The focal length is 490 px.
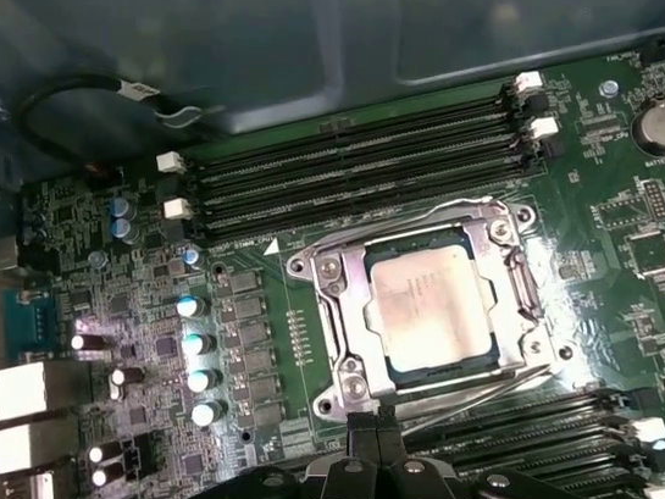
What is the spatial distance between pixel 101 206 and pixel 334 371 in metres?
0.122

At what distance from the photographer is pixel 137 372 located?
0.624 ft

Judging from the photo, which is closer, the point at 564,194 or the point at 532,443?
the point at 532,443

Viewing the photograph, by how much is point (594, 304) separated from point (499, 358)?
0.149 ft

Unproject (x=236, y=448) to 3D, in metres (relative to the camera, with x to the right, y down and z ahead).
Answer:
(-0.037, 0.076, 0.185)

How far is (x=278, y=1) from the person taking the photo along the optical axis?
0.146 meters

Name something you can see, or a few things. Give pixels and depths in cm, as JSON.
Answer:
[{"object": "green motherboard", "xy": [639, 254], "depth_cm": 18.9}, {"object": "cpu cover", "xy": [508, 312], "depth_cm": 18.2}]

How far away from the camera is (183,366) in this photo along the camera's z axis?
19.3cm

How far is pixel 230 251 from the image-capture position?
20.1 cm

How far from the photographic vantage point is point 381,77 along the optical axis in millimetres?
195

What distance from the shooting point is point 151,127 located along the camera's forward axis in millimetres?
196

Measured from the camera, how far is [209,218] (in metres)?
0.199

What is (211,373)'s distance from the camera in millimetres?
189

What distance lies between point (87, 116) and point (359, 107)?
107mm

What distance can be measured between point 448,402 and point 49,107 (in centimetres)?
17.6

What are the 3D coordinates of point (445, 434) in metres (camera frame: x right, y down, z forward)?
(0.042, 0.069, 0.178)

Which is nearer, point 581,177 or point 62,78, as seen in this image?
point 62,78

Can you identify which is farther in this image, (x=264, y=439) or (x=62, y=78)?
(x=264, y=439)
